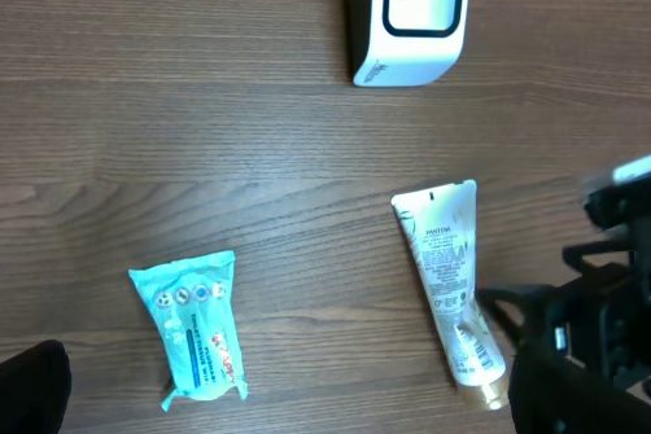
jaw tips to the teal packet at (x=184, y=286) forward along the gripper's pointing direction: 8.6 in
claw tip to the tube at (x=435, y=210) distance: 14.0 in
fingertip-to-teal packet lateral offset: 3.2 in left
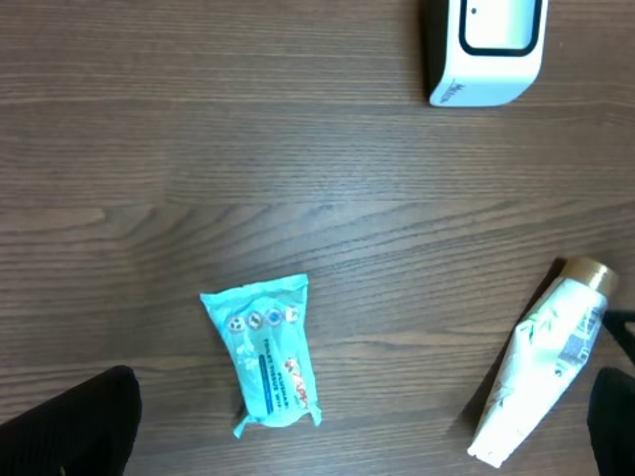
jaw tips to the tube forward along the gripper's pointing direction: 9.5 in
claw tip to the teal packet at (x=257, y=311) distance: 10.6 in
fingertip-to-tube lateral offset: 7.0 in right
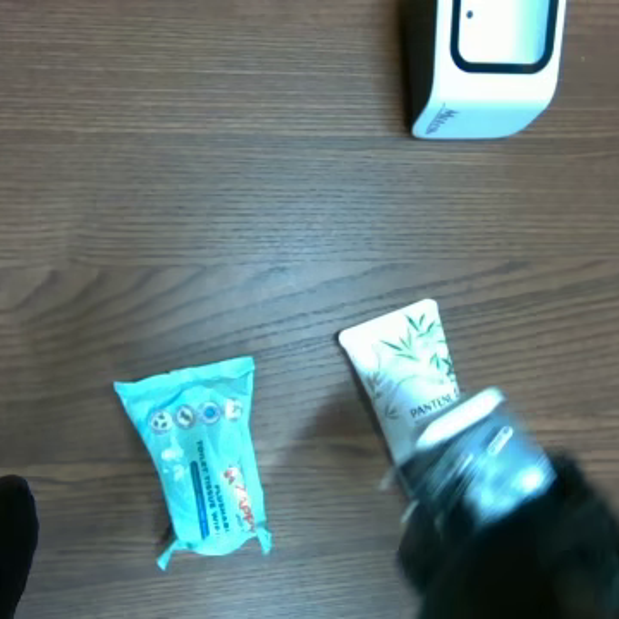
jaw tips to the teal packet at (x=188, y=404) forward along the gripper's pointing direction: 8.5 in
fingertip-to-teal packet lateral offset: 3.2 in left
